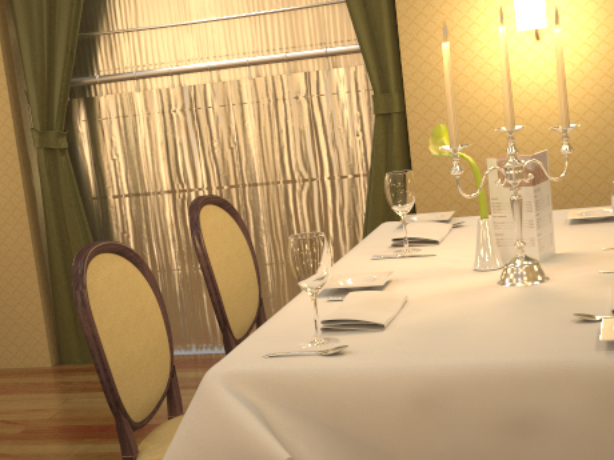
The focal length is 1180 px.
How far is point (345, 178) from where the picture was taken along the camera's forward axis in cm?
529

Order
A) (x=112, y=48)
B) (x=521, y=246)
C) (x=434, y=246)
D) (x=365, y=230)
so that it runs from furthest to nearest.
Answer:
(x=112, y=48)
(x=365, y=230)
(x=434, y=246)
(x=521, y=246)

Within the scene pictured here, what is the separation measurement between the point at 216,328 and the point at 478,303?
3058 millimetres

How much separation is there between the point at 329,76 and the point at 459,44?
2.09ft

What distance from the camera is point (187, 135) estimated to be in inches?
215

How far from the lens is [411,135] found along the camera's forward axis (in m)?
5.00

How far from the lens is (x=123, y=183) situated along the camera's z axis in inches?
220

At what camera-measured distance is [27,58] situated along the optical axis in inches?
213

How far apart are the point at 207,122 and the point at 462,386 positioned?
3411mm

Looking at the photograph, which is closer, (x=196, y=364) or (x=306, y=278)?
(x=306, y=278)

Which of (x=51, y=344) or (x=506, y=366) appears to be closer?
(x=506, y=366)

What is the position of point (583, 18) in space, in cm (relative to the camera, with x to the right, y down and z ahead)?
(109, -84, 474)

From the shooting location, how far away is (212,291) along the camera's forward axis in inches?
135

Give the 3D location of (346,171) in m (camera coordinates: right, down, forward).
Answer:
(0.17, -0.26, 5.29)

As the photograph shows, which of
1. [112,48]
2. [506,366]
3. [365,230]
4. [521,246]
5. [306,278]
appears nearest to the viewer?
[506,366]

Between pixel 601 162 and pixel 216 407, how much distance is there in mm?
2953

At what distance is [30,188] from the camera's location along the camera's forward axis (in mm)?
5582

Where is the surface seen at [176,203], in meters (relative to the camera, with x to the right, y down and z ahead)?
(-0.61, -0.12, 5.53)

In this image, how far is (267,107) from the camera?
534 centimetres

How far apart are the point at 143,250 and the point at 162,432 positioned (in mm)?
2816

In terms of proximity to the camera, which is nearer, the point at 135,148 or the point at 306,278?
the point at 306,278

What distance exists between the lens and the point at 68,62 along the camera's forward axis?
5.40 metres

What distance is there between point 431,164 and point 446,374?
9.42 ft
